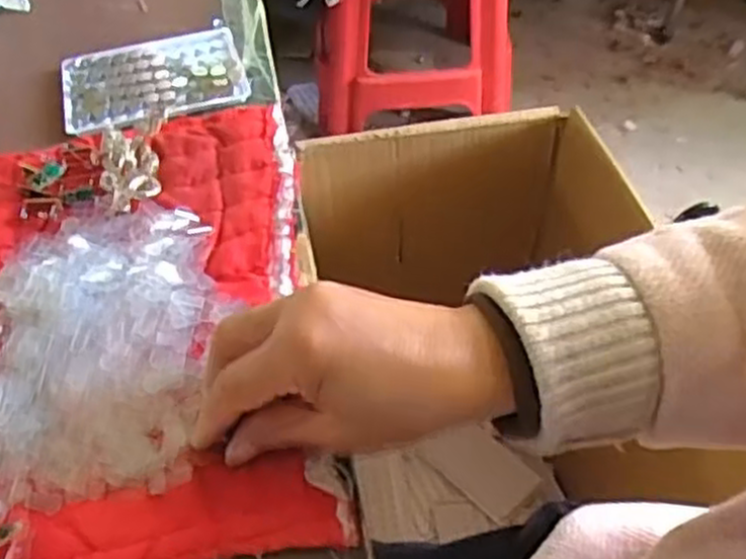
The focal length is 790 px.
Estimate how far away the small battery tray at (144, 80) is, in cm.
58.1
